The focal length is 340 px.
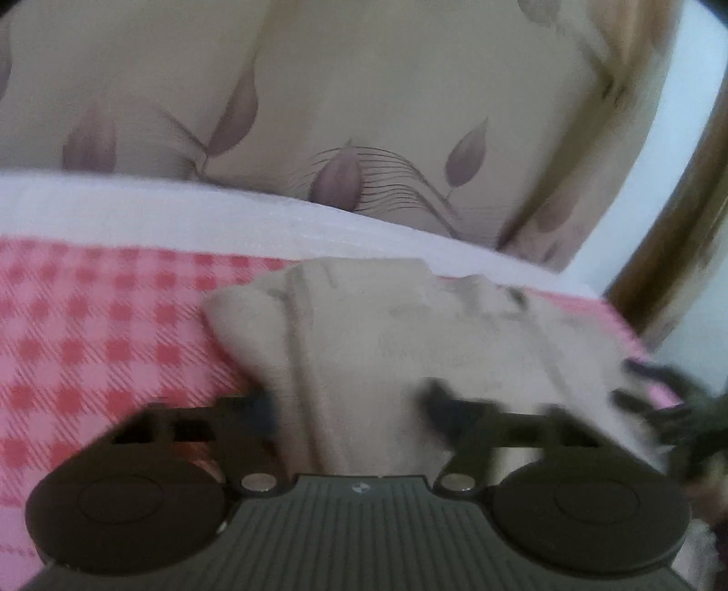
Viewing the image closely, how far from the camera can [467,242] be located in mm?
446

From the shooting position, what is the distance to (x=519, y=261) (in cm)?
48.9

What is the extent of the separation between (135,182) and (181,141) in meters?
0.06

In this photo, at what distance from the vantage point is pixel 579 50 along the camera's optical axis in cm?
26.4

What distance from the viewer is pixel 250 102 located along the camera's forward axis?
22.2 centimetres

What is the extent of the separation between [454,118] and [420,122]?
1.65 inches

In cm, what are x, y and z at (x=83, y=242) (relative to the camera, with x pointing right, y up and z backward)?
(-18.6, 3.9, -16.9)

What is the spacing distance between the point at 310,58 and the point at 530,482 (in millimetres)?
284

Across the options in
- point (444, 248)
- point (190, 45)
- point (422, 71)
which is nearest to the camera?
point (190, 45)

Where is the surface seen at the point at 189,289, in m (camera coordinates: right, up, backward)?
(-0.104, 0.007, -0.188)

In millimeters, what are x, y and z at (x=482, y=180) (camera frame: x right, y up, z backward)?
(150, 148, -379)

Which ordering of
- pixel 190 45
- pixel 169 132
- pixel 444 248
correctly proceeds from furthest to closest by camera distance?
pixel 444 248, pixel 169 132, pixel 190 45

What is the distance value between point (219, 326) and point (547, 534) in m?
0.16

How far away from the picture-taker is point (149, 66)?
6.76 inches

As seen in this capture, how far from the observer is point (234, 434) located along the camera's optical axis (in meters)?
0.08

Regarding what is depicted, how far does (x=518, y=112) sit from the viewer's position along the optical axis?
12.52 inches

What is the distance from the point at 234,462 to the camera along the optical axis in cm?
6.6

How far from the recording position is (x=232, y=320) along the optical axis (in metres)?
0.16

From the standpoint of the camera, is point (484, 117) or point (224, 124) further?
point (484, 117)

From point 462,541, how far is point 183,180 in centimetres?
29.9

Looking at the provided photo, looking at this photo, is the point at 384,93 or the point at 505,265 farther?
the point at 505,265

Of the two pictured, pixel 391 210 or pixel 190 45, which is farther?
pixel 391 210

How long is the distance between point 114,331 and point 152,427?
0.10m
